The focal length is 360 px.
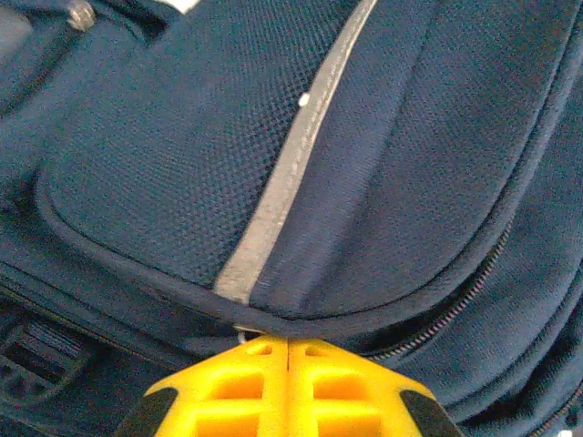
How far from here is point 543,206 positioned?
13.0cm

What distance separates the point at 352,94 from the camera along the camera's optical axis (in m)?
0.103

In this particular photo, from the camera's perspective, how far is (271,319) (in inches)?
3.26

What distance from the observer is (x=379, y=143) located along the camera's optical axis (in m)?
0.101

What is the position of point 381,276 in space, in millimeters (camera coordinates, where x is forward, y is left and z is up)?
(86, -23, -13)

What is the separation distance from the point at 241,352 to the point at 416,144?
2.85 inches

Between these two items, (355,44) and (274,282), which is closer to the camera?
(274,282)

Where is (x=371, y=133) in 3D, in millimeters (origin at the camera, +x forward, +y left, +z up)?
(100, -24, 25)

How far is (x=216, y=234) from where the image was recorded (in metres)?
0.091

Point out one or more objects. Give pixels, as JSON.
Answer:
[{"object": "backpack", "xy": [182, 155]}]

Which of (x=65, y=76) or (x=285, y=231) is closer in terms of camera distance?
(x=285, y=231)

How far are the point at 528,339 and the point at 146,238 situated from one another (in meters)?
0.126

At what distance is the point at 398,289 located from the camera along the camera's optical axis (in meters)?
0.084

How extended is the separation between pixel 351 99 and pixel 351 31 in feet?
0.096

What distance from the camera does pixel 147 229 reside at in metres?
0.103

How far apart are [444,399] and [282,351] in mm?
64

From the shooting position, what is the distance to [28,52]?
0.176 meters

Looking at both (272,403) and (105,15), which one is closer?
(272,403)
